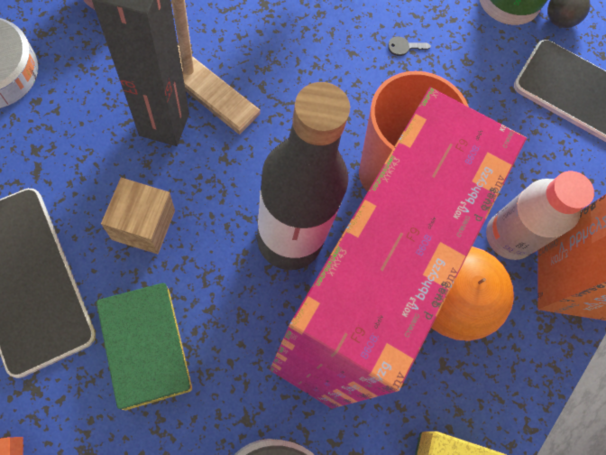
estimated 3D distance, the box @ 399,255 to the bottle @ 539,215 = 22.1 centimetres
sensor-to-bottle @ 539,215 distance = 47.5 centimetres
viewer distance to pixel 153,67 = 43.6 centimetres
the box @ 399,255 depth from viewpoint = 30.4 centimetres
